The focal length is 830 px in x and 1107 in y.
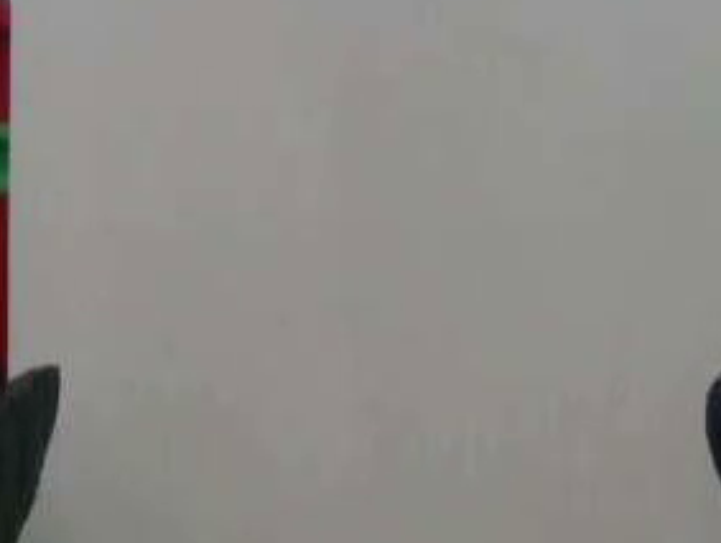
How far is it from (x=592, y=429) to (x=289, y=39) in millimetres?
217

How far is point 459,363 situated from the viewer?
43.4 cm

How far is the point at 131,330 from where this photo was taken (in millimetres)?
461

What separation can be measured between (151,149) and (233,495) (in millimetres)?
151

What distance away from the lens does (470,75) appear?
0.424 meters

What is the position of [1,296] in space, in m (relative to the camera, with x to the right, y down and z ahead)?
(-0.276, 0.015, 0.619)

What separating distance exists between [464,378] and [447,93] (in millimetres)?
110

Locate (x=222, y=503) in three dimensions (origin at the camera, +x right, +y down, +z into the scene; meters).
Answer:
(-0.079, 0.100, 0.460)

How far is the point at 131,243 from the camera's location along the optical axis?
457 mm

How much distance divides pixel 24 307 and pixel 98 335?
47 millimetres

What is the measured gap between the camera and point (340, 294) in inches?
17.38

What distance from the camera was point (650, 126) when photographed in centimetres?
41.2

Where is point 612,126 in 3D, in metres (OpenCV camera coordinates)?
(0.122, -0.052, 0.415)

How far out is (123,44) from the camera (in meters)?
0.450

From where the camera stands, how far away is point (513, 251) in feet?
1.398

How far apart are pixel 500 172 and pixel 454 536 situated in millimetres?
146

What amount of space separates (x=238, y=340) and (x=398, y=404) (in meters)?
0.092

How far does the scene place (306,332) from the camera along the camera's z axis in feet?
1.461
